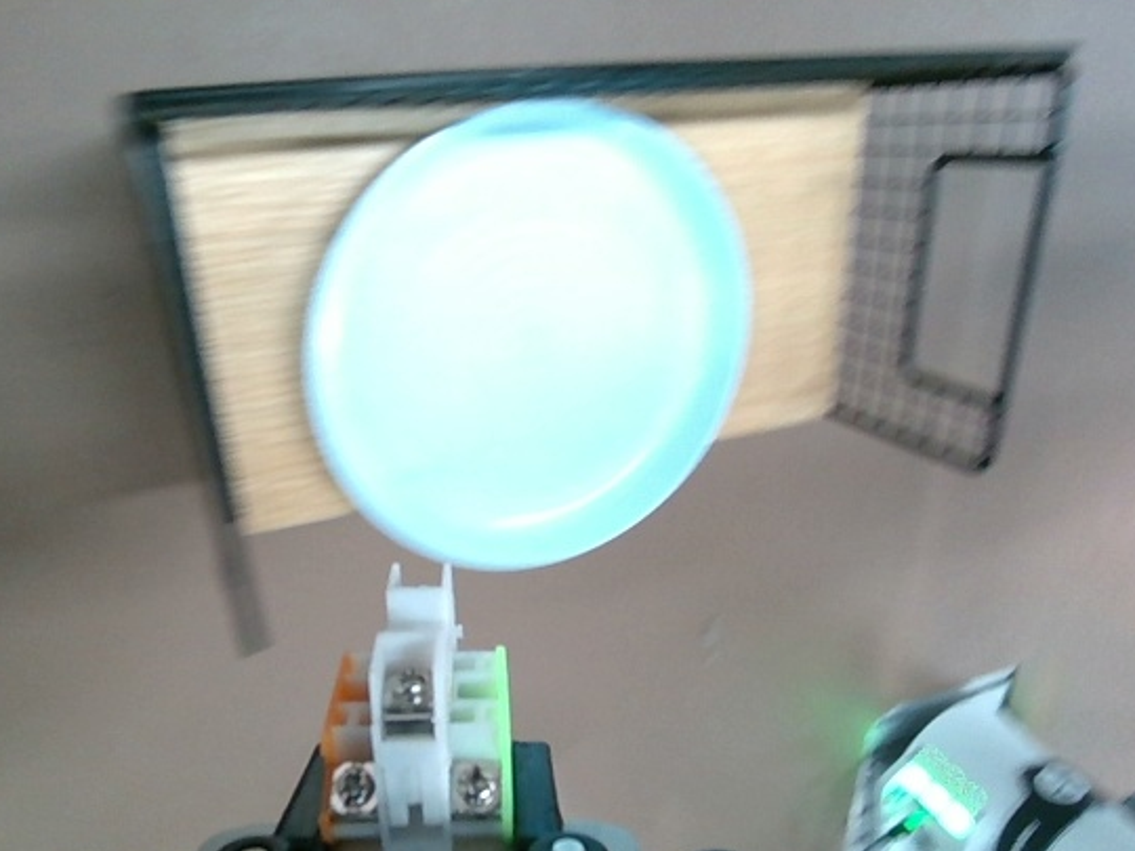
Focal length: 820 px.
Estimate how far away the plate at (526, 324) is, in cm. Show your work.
Physical span ≈ 18.8 cm
Edge pixels: (526, 104), (526, 566)
Span in the image = 566 − 104 = 462 px
Distance = focal length × physical span ÷ span in the image = 820 × 18.8 ÷ 462 = 33.4 cm
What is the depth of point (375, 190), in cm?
28.7
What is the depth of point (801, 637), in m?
0.71
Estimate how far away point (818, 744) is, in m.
0.78
